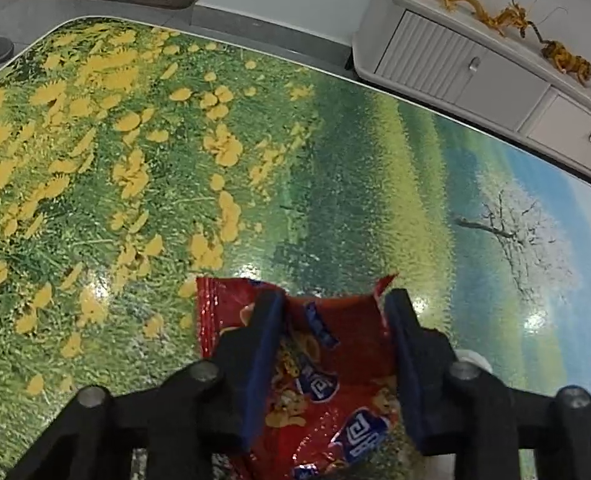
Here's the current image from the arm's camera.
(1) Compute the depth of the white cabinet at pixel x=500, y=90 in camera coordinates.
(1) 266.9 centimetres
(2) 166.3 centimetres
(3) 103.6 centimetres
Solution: (3)
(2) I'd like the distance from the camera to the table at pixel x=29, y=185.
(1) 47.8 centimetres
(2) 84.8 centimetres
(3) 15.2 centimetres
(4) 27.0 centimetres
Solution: (3)
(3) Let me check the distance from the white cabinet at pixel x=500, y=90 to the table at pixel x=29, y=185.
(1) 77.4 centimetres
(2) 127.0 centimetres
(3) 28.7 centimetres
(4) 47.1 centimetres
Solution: (2)
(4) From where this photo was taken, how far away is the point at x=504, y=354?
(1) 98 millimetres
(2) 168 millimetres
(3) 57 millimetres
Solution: (2)
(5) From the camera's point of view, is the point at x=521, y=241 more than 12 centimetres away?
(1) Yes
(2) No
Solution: (1)
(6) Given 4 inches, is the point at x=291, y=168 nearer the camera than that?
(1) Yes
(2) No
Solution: (2)
